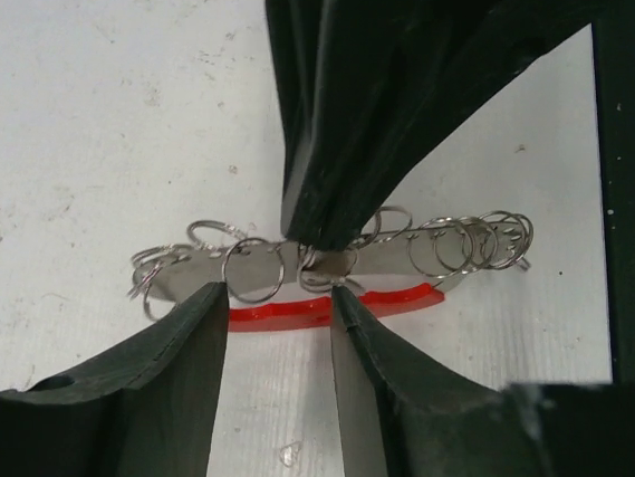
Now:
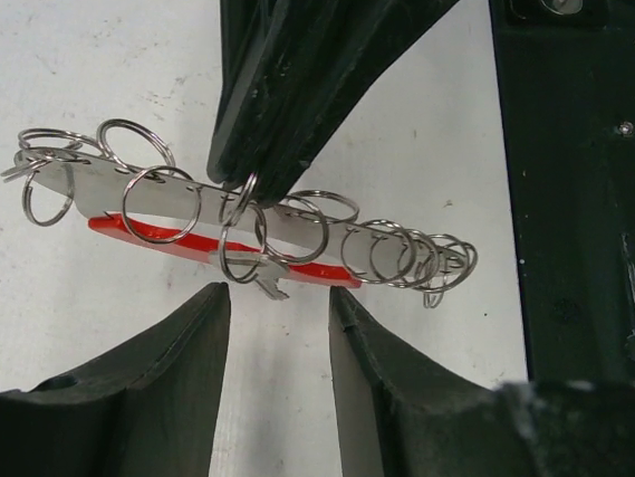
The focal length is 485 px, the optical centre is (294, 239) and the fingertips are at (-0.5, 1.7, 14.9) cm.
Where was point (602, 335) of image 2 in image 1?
out of view
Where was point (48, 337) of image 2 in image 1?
[116, 296]
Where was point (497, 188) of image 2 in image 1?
[582, 127]
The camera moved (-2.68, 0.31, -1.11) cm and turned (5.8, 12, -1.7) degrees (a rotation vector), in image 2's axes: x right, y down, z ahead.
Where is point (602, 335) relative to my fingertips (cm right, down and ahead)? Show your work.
In image 1: out of view, so can't triangulate
Depth ≈ 26.0 cm
Right of the camera ≈ 16.7 cm
Down from the camera ≈ 5.2 cm
From the fingertips = (right, down, depth) - fingertips = (16.7, 5.2, 26.0) - (-0.5, 1.7, 14.9) = (17.2, 3.5, 11.1) cm
Between the fingers? no
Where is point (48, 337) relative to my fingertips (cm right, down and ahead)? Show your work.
In image 1: (116, 296)
Lens distortion: small
With the camera's turn undone = (116, 296) rotated by (-5.8, -12, 1.7) degrees = (-18, 348)
Parallax in x = -18 - 48 = -66 px
Pixels from centre = -18 - 294 = -312 px
Depth = (focal length · move right - pixels from centre · move ahead) / parallax = (485 · (-2.68) - (-312) · (-1.11)) / (-66) = (-1299.8 - 346.32) / (-66) = -1646.12 / (-66) = 24.9 cm
Right of the camera = (x - centre x) · depth / focal length = (48 - 294) · 24.9 / 485 = -12.6 cm
Down from the camera = (y - centre y) · depth / focal length = (337 - 239) · 24.9 / 485 = 5.0 cm
From the fingertips = (right, down, depth) - fingertips = (-12.6, 5.0, 24.9) - (-0.5, 1.7, 14.9) = (-12.1, 3.3, 10.0) cm
Between the fingers? no
